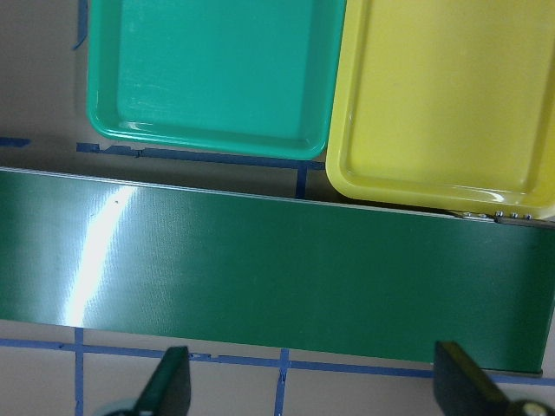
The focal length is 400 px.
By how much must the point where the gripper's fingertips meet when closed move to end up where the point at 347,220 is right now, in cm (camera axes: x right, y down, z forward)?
(5.2, -4.6, 22.0)

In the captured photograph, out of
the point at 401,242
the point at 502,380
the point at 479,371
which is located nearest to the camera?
the point at 479,371

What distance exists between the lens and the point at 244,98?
430mm

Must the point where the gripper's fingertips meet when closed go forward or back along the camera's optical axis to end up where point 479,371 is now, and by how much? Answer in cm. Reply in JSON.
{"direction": "back", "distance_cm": 3.8}

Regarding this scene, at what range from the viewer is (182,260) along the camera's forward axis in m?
0.387

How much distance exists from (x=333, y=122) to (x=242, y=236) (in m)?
0.146

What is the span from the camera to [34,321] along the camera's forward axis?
1.297ft

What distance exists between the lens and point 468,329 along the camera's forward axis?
15.61 inches

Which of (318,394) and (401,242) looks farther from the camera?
(318,394)

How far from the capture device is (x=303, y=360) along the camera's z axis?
1.571ft

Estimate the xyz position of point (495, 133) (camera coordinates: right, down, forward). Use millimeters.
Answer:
(234, -81, 436)

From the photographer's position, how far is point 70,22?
0.420 meters

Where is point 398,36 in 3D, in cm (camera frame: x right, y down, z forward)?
(12.4, -17.9, 42.0)

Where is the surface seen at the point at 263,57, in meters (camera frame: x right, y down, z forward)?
(-0.017, -0.158, 0.423)

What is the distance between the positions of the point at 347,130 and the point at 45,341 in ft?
1.404

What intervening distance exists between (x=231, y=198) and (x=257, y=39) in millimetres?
174

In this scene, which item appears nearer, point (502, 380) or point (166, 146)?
point (166, 146)

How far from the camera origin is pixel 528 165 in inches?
17.38

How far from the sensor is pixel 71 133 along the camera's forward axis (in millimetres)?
439

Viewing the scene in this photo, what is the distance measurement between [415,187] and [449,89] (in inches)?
4.33

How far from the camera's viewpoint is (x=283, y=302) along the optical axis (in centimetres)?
39.2

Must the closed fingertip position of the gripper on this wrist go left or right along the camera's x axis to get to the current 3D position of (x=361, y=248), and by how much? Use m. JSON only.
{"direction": "right", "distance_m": 0.066}

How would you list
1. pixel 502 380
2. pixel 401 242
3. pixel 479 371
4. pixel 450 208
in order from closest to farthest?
pixel 479 371 → pixel 401 242 → pixel 450 208 → pixel 502 380

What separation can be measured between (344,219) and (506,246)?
158 mm

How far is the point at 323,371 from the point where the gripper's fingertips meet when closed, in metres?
0.353

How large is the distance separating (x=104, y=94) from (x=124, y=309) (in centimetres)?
22.1

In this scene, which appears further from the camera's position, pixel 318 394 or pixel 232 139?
pixel 318 394
